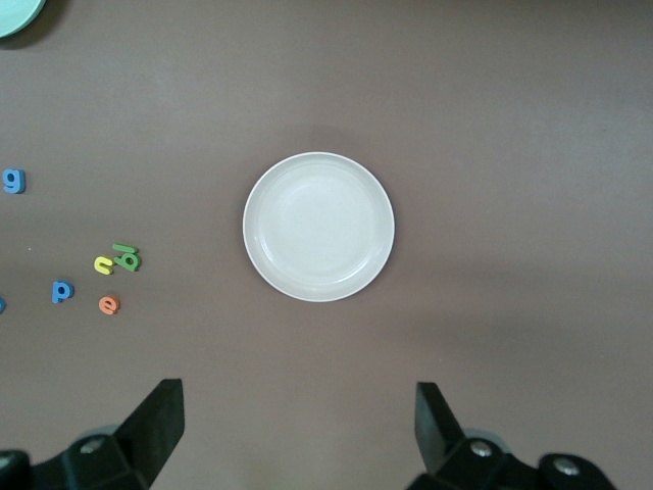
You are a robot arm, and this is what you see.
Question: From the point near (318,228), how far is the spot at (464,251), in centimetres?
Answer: 20.3 cm

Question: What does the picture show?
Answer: It shows a view from above of a white plate and some colourful toy letters on a greyish-brown surface, with black gripper parts at the bottom.

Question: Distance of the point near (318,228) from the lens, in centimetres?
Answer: 53.8 cm

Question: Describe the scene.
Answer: A round white plate sits near the middle of a plain greyish-brown surface, with several small colourful letters scattered to its left. Part of a pale turquoise object shows in the top left corner. Two black gripper parts reach in from the bottom edge.

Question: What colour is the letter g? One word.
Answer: Blue

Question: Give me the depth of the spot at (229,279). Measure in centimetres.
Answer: 56.2 cm

